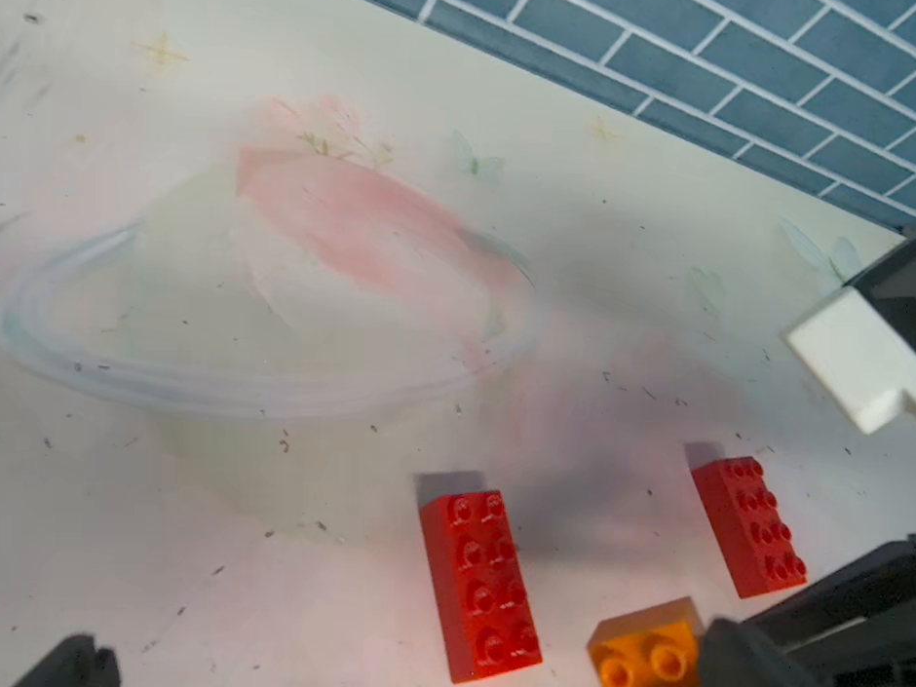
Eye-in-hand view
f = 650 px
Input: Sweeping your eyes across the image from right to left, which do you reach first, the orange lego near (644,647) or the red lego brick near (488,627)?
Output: The orange lego.
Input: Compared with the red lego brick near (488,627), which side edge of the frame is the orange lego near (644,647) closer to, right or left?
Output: Right.
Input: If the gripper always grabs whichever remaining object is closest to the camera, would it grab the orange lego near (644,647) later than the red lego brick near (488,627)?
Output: No.
